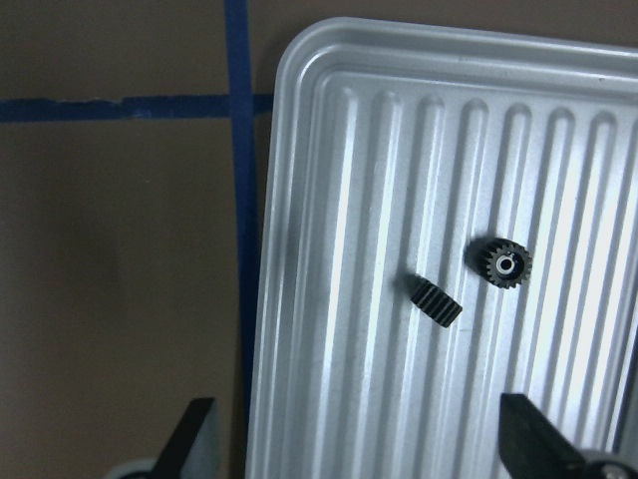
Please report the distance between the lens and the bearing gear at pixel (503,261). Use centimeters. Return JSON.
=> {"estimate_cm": 21.5}
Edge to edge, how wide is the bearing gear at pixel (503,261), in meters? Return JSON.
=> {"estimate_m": 0.024}
